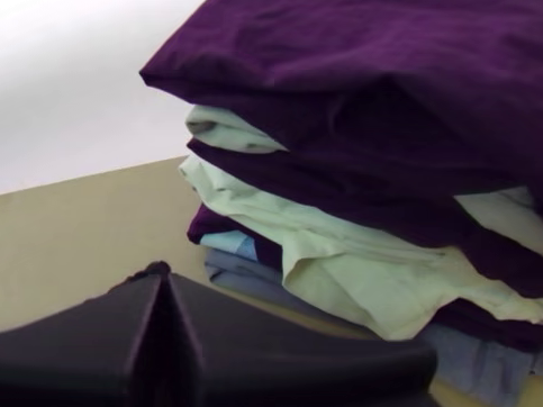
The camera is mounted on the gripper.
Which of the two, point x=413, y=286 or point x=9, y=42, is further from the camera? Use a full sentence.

Of point x=413, y=286 and point x=9, y=42, the more distant from the viewpoint is point x=9, y=42.

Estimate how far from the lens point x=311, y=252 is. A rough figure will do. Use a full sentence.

The camera is separated from point x=311, y=252 by 264 mm.

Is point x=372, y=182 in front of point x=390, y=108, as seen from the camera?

no

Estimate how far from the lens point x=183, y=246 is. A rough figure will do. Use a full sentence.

In this image, the depth of point x=183, y=246 is roughly 351 mm.

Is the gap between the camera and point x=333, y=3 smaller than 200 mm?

yes

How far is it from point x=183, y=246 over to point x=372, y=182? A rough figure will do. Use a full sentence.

The Euclidean distance from point x=183, y=246 to point x=372, y=182 measures 209 mm.

